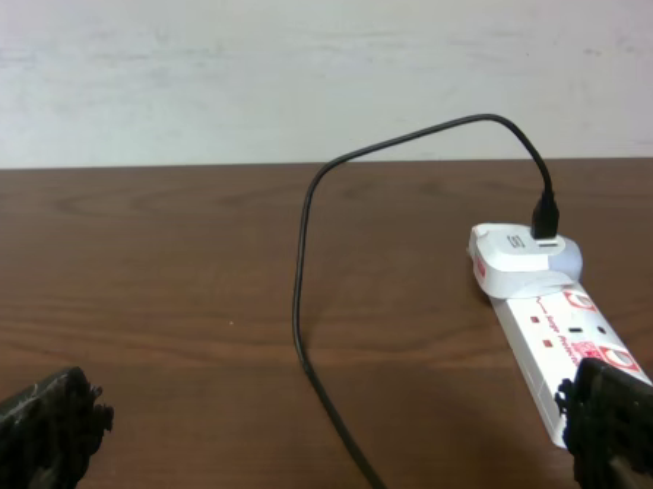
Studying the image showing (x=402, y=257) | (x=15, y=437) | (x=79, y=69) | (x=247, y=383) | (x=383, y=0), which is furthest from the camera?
(x=79, y=69)

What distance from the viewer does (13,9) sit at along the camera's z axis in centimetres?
52.4

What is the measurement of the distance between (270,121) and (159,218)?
0.618 ft

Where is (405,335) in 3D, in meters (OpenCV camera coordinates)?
(0.056, 0.064, 0.339)

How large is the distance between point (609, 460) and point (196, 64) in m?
0.574

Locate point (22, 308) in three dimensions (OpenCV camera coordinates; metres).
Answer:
(-0.249, 0.053, 0.383)

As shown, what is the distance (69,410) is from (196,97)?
54.4 centimetres

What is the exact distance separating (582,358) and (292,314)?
0.631 ft

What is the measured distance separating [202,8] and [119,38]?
0.348 feet

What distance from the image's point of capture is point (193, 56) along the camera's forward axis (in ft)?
1.803

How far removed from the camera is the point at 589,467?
8.4 cm

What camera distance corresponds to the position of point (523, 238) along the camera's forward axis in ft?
1.108

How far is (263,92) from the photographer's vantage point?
22.53 inches

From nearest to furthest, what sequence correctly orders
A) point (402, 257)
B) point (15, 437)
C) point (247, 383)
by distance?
point (15, 437) < point (247, 383) < point (402, 257)

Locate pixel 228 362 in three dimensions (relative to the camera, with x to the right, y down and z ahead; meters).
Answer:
(-0.067, 0.080, 0.323)

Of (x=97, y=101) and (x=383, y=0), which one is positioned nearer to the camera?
(x=383, y=0)

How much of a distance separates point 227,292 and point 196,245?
8.4 centimetres

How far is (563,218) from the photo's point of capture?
1.514 feet

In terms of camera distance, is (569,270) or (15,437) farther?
(569,270)

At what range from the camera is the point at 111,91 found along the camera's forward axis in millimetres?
572

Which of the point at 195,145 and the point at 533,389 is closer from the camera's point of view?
the point at 533,389

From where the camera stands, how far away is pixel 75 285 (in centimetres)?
40.7

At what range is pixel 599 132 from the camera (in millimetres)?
593
